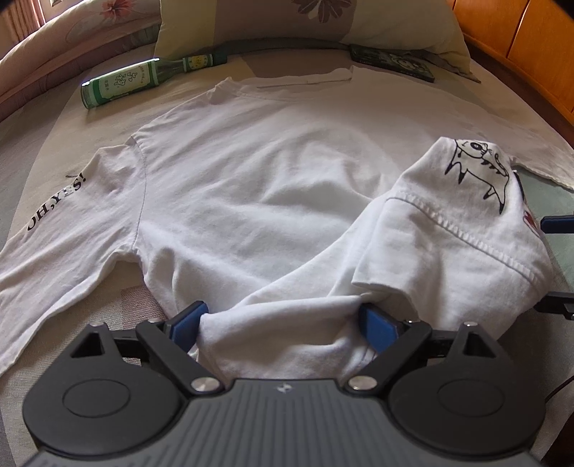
Could you estimate how far the spot at (483, 342) is from the camera?
(A) 57.3 cm (B) 14.2 cm (C) 7.0 cm (D) 28.5 cm
C
Camera-to-spot at (104, 343) range?
(A) 2.6 cm (B) 4.3 cm (C) 7.0 cm (D) 11.4 cm
C
How far is the spot at (329, 263) from the spot at (285, 271)?
(A) 33.9 cm (B) 7.6 cm (C) 16.1 cm (D) 3.6 cm
D
In this picture, how far from the camera is the spot at (353, 132)?
(A) 15.5 cm (B) 25.2 cm (C) 40.8 cm
B
For the log: distance between the spot at (484, 123) and the spot at (104, 343)?
(A) 76.9 cm (B) 30.4 cm (C) 48.4 cm (D) 19.1 cm
C
The spot at (285, 271) and the spot at (449, 178): which of them is farther from the lens?
(A) the spot at (449, 178) (B) the spot at (285, 271)
B
